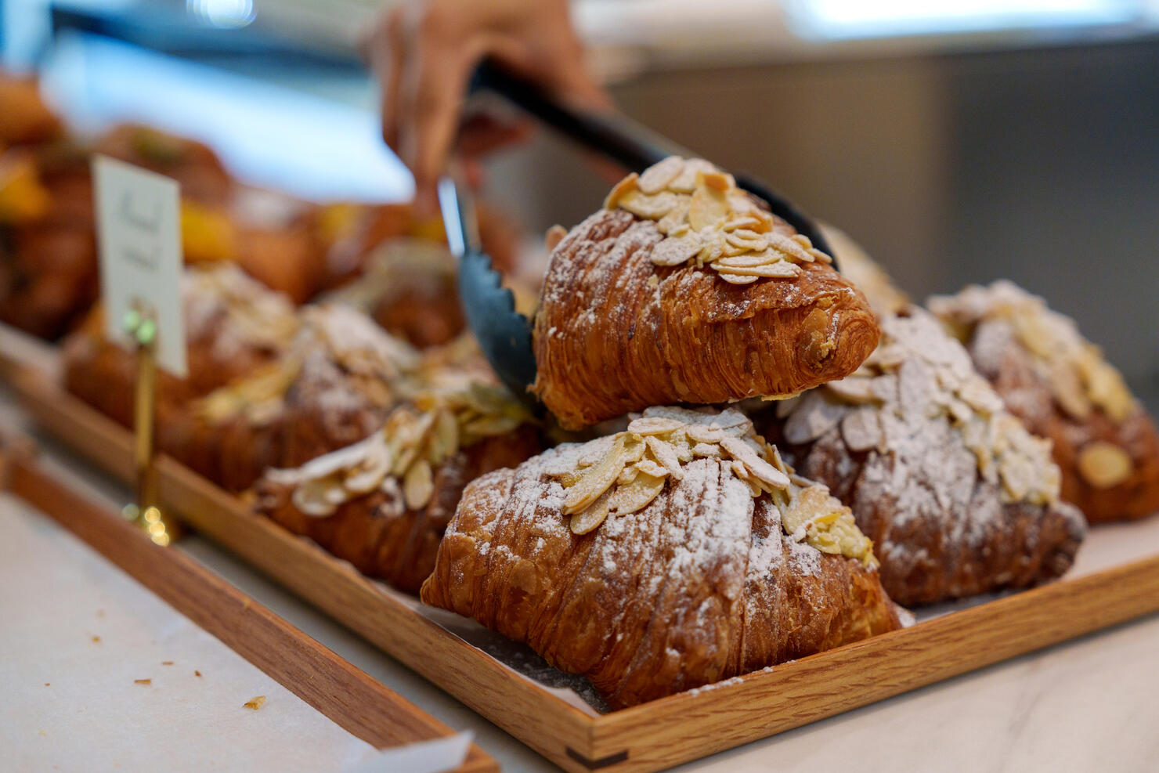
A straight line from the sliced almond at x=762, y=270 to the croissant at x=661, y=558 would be nine centimetres long.
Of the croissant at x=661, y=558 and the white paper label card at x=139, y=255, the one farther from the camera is the white paper label card.
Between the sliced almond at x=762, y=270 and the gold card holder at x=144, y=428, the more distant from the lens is the gold card holder.
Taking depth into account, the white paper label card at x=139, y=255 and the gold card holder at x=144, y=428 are seven centimetres apart.
